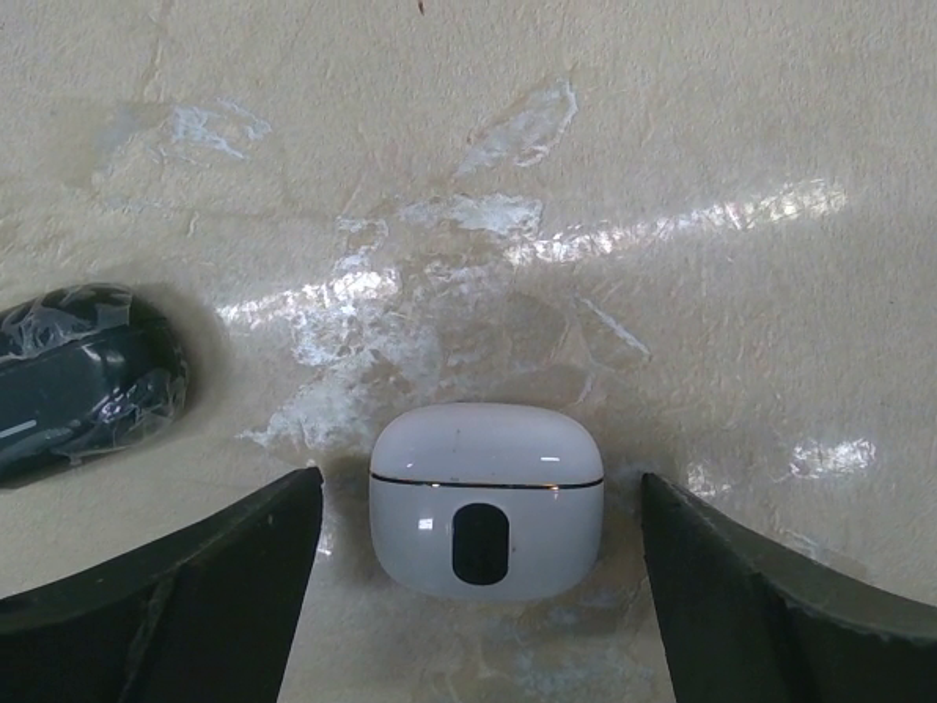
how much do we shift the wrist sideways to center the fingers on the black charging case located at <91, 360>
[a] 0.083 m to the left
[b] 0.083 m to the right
a
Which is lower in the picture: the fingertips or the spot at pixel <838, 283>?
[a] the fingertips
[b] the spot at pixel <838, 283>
a
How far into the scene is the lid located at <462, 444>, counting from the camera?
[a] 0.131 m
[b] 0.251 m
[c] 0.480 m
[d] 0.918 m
a
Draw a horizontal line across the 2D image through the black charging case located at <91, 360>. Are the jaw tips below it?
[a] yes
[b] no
a
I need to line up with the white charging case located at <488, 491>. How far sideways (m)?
0.003 m to the right
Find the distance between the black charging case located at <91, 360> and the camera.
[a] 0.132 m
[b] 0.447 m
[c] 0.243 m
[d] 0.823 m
a
